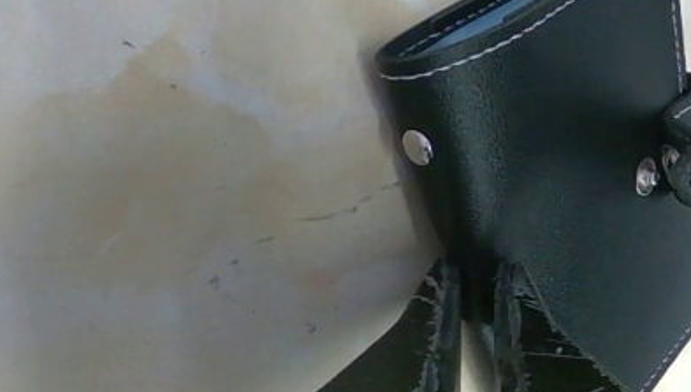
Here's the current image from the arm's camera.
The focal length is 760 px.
the spot at pixel (385, 197) distance from lens: 14.1 cm
distance from camera to the spot at pixel (623, 348): 17.2 cm
point-to-point distance the spot at pixel (653, 109)–the spot at pixel (385, 197): 6.6 cm
distance from camera to the spot at pixel (565, 29): 13.8 cm
camera distance difference the spot at pixel (653, 109) vs the spot at pixel (232, 153): 3.7 cm
